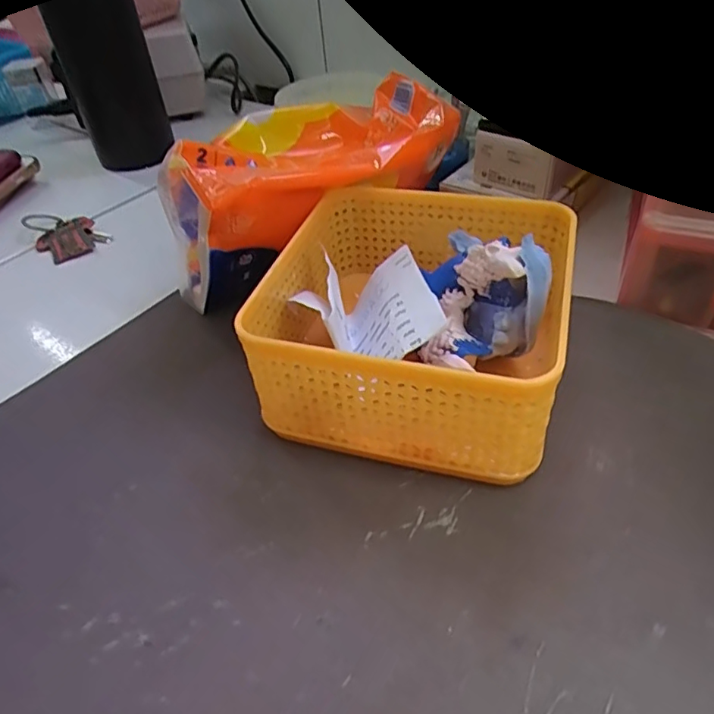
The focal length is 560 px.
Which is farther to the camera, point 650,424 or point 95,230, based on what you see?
point 95,230

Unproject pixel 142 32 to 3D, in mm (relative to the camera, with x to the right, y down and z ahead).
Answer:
(-179, -270, 467)

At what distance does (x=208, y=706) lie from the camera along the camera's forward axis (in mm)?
185

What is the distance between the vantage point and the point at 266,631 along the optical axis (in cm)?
20.0

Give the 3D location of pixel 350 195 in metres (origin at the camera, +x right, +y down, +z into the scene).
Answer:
(-0.004, -0.088, 0.306)

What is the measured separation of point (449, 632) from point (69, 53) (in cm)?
48.5

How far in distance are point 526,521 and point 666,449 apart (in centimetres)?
7.3

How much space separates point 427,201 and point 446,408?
5.15 inches

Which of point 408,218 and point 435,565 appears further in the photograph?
point 408,218

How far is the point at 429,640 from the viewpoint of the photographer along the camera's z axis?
7.70 inches

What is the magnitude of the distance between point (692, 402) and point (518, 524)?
0.11 metres

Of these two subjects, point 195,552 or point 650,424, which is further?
point 650,424

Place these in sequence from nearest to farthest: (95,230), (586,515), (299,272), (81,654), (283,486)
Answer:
(81,654) < (586,515) < (283,486) < (299,272) < (95,230)

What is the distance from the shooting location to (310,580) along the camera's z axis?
8.35 inches

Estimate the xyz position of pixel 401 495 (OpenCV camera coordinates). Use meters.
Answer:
(0.019, 0.058, 0.236)

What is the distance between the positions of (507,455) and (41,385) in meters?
0.25

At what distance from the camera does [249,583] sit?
21.4 cm

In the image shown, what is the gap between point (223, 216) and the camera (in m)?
0.27

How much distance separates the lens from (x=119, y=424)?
28.3 centimetres

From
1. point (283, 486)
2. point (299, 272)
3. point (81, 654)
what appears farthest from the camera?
point (299, 272)

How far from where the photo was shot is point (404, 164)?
0.32m

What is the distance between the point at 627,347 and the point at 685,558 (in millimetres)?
111

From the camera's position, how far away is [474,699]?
7.15 inches
